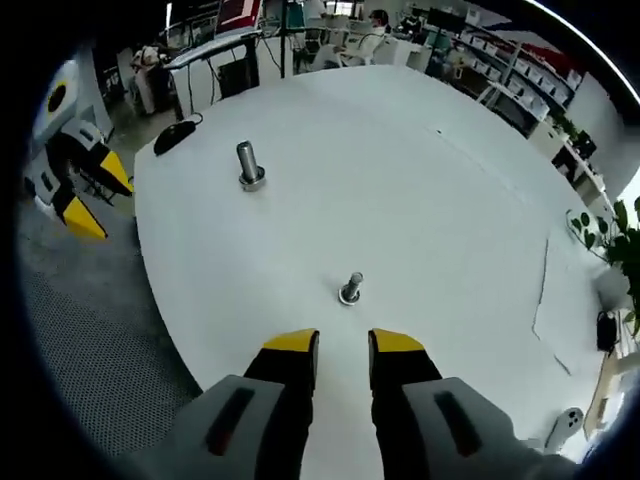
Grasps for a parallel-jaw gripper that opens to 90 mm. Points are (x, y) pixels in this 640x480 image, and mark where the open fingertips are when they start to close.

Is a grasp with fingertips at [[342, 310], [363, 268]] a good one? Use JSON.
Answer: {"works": true}

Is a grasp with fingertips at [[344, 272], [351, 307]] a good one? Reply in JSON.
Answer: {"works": true}

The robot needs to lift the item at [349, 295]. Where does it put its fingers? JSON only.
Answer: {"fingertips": [[323, 281], [379, 294]]}

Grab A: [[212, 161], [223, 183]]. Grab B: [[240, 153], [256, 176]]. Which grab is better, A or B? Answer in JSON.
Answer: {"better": "B", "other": "misses"}

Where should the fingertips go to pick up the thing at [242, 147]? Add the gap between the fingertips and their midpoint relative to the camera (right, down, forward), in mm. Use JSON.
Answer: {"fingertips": [[227, 164], [269, 166]], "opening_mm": 61, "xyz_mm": [-110, -92, 240]}

